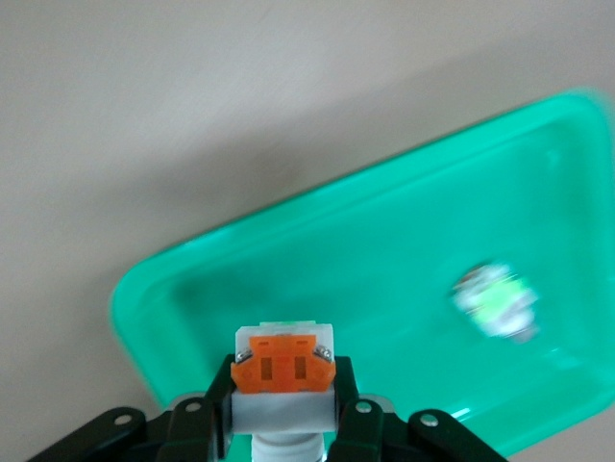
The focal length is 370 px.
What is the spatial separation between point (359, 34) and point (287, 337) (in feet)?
0.604

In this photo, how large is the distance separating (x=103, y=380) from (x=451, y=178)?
10.78 inches

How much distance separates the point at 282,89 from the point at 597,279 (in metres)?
0.265

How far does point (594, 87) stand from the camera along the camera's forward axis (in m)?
0.258

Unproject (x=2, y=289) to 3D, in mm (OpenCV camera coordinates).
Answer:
(-186, 33, 223)

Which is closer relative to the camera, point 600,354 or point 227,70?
point 227,70

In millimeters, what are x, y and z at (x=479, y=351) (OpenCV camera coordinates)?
(138, 95, 301)

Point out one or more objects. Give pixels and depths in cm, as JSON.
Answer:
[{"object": "orange block", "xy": [284, 374], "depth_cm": 12.8}]

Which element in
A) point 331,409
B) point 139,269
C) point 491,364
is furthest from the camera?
point 491,364

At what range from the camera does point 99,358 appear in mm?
246

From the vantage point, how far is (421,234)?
263 mm

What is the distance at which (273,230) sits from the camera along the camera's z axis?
216mm

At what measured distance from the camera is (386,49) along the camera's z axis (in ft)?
0.743

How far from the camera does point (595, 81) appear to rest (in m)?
0.257

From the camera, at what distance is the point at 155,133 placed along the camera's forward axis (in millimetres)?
216

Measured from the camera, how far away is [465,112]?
0.806ft

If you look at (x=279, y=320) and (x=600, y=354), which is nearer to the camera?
(x=279, y=320)
